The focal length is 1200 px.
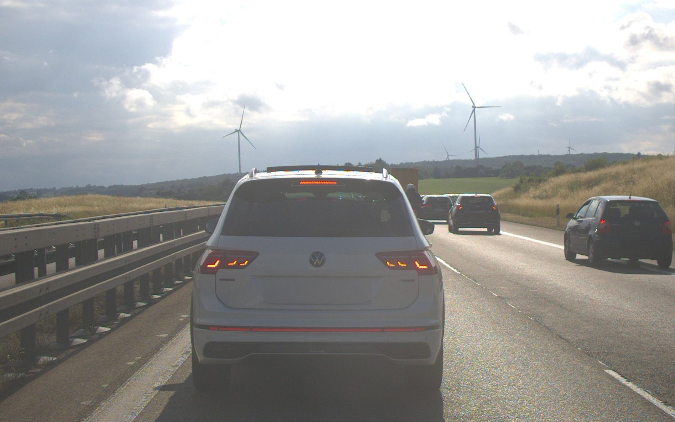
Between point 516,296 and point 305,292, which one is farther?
point 516,296

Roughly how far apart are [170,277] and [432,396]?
11075 mm

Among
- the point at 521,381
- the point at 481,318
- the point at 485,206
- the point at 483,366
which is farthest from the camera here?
the point at 485,206

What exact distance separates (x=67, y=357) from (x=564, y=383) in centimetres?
492

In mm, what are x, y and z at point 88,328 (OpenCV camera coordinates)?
(-2936, 1437, 14354)

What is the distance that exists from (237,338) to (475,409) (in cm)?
175

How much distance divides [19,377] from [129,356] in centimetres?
156

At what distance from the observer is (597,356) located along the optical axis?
36.0 feet

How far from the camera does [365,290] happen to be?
825cm

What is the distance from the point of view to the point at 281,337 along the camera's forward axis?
784 centimetres

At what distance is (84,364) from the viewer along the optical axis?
1077 cm

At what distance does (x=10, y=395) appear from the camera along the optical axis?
9.20 meters

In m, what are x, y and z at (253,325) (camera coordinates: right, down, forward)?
(-0.54, 0.78, 7.91)

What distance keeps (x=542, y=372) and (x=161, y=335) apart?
13.6 feet

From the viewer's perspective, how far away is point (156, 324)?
1373cm

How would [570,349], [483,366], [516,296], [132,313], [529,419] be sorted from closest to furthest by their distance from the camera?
[529,419], [483,366], [570,349], [132,313], [516,296]

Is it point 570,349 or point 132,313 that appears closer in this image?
point 570,349

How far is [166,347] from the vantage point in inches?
451

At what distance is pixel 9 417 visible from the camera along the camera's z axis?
26.9ft

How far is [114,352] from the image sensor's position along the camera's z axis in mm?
11236

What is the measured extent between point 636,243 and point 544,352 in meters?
12.9

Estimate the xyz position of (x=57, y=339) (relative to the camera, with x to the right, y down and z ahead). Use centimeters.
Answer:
(-316, 150, 1372)

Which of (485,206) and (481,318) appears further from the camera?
(485,206)
